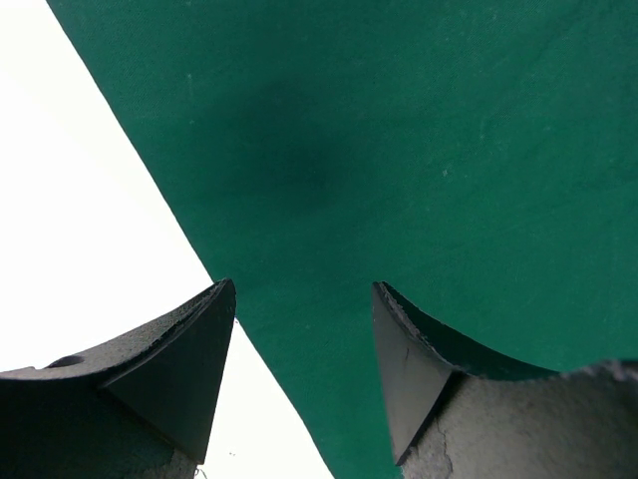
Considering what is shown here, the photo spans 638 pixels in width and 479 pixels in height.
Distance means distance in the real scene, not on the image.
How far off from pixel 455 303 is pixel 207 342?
163mm

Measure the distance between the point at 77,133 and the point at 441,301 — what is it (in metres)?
0.205

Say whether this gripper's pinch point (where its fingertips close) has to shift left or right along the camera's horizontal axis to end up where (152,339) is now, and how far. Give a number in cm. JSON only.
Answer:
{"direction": "left", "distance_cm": 3.2}

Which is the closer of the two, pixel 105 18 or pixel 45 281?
pixel 105 18

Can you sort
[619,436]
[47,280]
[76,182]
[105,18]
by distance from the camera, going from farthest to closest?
[47,280], [76,182], [105,18], [619,436]

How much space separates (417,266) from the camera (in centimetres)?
21.7

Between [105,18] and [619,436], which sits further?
[105,18]

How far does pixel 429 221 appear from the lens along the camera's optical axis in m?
0.205

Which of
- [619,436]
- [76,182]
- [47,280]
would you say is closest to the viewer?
[619,436]

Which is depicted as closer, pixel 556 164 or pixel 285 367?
pixel 556 164

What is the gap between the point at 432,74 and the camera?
0.570 ft

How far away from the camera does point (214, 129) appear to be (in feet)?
0.577

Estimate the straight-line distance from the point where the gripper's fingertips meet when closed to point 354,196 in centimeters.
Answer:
6.6

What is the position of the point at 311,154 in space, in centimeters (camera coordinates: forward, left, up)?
(18.5, 0.3, 4.2)

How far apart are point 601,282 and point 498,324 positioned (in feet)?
0.215

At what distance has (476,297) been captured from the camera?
0.230 m

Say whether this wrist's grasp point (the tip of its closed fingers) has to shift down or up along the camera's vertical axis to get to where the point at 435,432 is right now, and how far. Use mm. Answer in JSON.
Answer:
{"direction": "down", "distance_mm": 17}

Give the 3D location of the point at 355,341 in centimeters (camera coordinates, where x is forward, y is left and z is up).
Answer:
(23.8, -2.3, -5.9)

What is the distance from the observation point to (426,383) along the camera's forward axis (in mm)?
76

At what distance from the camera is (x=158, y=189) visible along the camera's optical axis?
18.6 cm

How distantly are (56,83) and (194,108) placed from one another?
0.057 m

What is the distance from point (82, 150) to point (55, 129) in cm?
1.3

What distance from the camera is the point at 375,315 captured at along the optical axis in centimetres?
14.1

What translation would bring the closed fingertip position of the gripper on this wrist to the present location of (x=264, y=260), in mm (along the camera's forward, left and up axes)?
(58, 23, 8)

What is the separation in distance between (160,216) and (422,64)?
141 millimetres

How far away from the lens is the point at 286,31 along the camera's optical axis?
16.1 centimetres

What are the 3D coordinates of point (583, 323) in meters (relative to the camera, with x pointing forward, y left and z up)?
(0.248, -0.171, -0.051)
